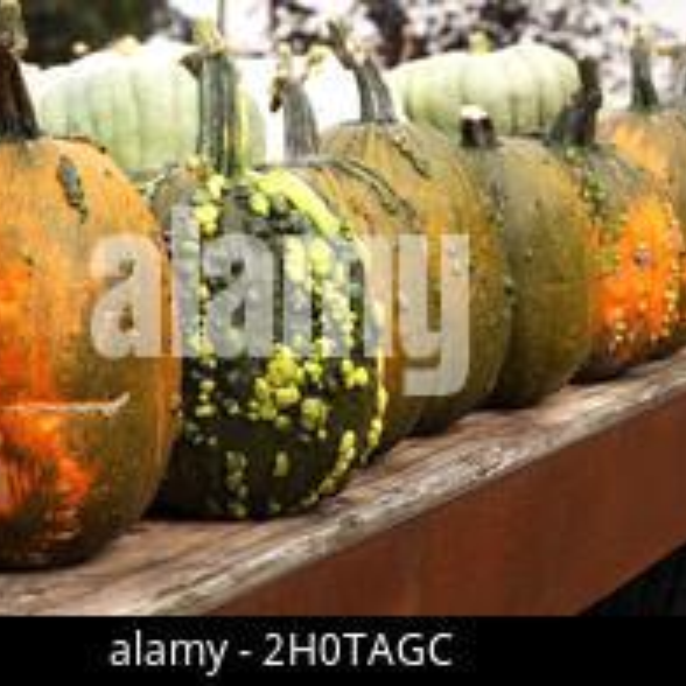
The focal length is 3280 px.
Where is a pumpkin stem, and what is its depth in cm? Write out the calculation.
Location: (218, 103)
Opposite edges: (204, 22), (229, 173)
Apparent span = √((229 - 204)² + (173 - 22)²) = 153 px
Physical span ≈ 10.2 cm
Distance from the camera = focal length × physical span / apparent span = 3280 × 10.2 / 153 = 218.7 cm
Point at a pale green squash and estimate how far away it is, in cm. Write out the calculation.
Location: (138, 106)
Opposite edges: (47, 89), (264, 138)
Apparent span = √((264 - 47)² + (138 - 89)²) = 222 px
Physical span ≈ 18.2 cm
Distance from the camera = focal length × physical span / apparent span = 3280 × 18.2 / 222 = 268.9 cm
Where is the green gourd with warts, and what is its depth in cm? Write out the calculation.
Location: (271, 365)
Opposite edges: (211, 26), (285, 512)
Apparent span = √((285 - 211)² + (512 - 26)²) = 492 px
Physical span ≈ 32.1 cm
Distance from the camera = focal length × physical span / apparent span = 3280 × 32.1 / 492 = 214.0 cm
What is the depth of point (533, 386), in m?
2.576
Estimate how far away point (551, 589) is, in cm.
239.1
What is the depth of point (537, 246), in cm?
254.2
